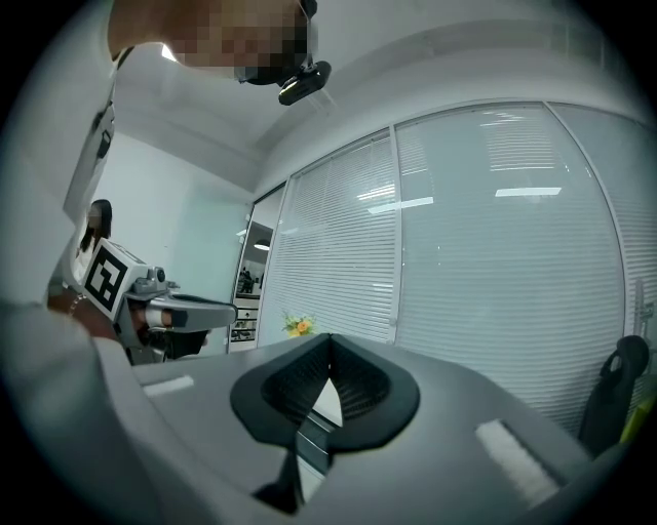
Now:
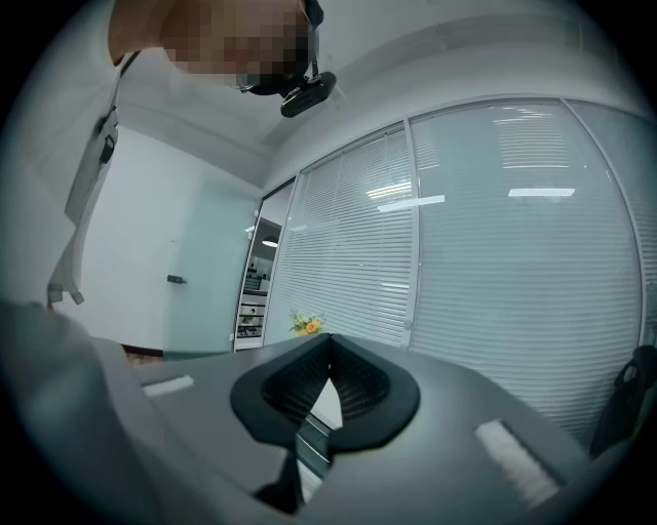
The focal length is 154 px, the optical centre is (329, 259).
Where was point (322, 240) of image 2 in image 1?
[313, 243]
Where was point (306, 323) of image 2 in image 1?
[297, 323]
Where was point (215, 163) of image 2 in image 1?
[206, 168]
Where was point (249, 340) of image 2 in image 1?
[243, 344]
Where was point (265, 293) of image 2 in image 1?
[258, 297]
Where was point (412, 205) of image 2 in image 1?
[396, 208]
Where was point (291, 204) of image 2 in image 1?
[282, 208]
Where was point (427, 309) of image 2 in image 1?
[412, 306]
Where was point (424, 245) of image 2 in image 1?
[408, 246]
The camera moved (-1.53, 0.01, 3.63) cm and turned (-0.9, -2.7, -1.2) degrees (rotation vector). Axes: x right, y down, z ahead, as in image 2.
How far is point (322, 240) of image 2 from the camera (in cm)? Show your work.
Same point in image 1: (313, 243)
Lens distortion: small
Corrected for the turn = (313, 243) rotated by (0.9, 2.7, 1.2) degrees = (321, 240)
Shift in x = 321 − 322 = -1 px, too small to triangulate
Depth ≈ 102.6 cm
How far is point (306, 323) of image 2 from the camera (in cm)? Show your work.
Same point in image 1: (297, 323)
Lens distortion: small
Corrected for the turn = (297, 323) rotated by (0.9, 2.7, 1.2) degrees = (303, 319)
Shift in y = 319 − 323 = -4 px, too small to triangulate
Depth ≈ 64.3 cm
